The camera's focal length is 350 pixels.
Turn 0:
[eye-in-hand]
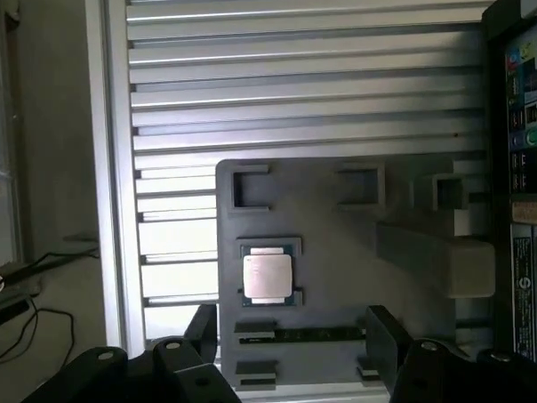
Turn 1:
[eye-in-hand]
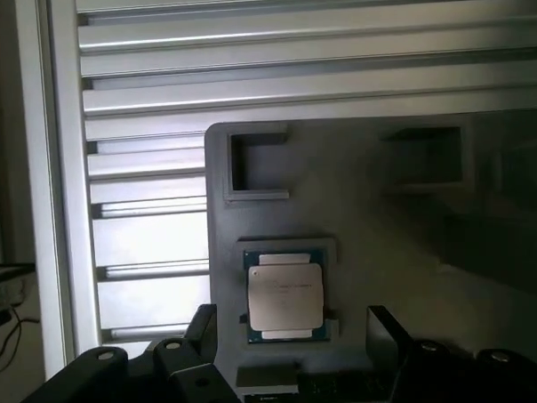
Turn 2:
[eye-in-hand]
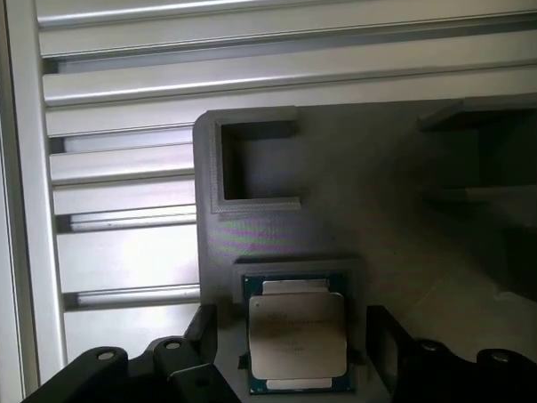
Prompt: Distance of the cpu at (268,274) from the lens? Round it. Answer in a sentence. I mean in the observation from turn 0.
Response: The cpu at (268,274) lies at roughly 29 centimeters from the camera.

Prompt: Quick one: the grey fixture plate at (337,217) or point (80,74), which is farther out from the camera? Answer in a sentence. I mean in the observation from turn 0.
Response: From the camera's viewpoint, the farther of point (80,74) and the grey fixture plate at (337,217) is point (80,74).

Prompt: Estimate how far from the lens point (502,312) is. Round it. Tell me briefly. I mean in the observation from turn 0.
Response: The range from the camera to point (502,312) is 31 centimeters.

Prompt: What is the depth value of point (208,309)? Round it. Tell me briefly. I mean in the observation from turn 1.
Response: Point (208,309) is at a depth of 14 centimeters.

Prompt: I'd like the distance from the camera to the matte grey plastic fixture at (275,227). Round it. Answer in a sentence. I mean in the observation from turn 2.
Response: Along the camera's viewing axis, the matte grey plastic fixture at (275,227) is 16 centimeters out.

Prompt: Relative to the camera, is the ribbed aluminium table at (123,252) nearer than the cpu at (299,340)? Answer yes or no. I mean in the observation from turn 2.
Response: No

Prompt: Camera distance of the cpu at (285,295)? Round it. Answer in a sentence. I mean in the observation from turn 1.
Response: The range from the camera to the cpu at (285,295) is 19 centimeters.

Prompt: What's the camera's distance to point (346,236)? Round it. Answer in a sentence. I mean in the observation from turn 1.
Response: The estimated depth of point (346,236) from the camera is 21 centimeters.

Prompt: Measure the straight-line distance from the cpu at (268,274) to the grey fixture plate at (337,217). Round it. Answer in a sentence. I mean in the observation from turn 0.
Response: The distance of the cpu at (268,274) from the grey fixture plate at (337,217) is about 8 centimeters.

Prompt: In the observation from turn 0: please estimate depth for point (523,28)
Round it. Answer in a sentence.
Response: From where the picture was taken, point (523,28) is about 27 centimeters away.

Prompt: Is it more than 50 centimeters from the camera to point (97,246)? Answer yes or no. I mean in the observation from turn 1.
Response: No

